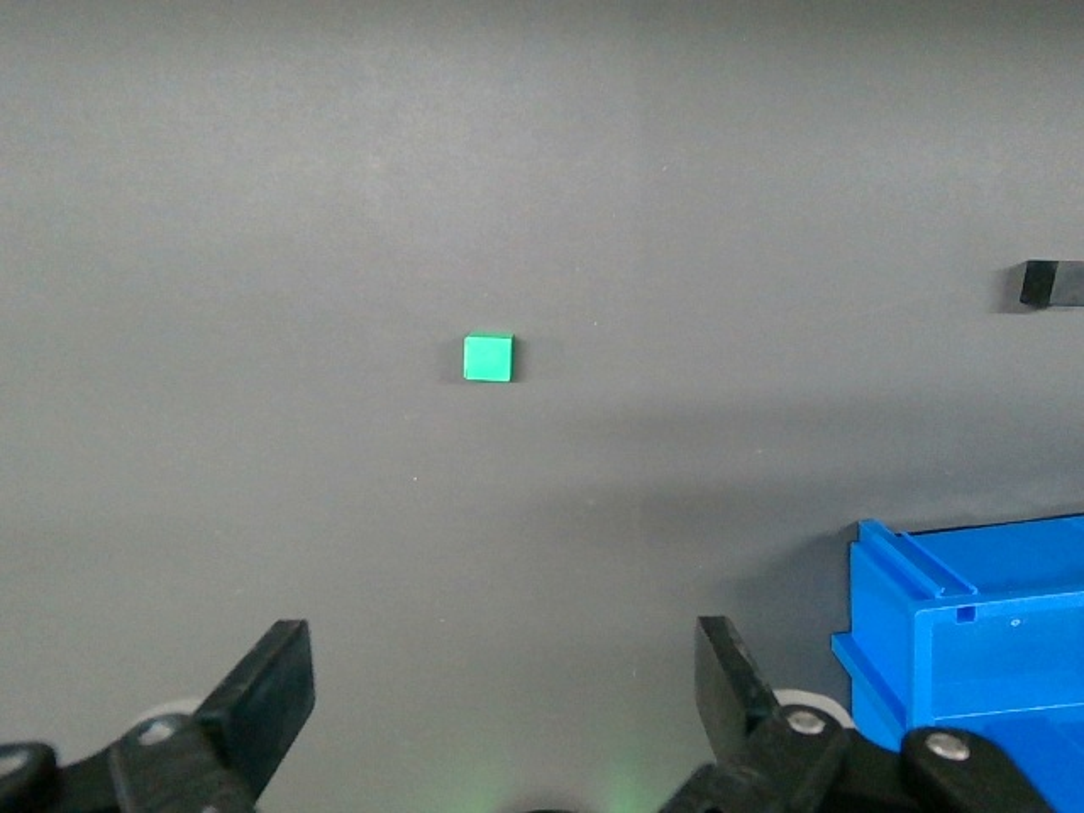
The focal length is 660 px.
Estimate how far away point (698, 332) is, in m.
0.559
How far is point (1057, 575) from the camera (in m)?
0.490
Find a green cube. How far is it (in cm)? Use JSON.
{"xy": [486, 351], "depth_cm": 53.5}
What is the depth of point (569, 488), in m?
0.595
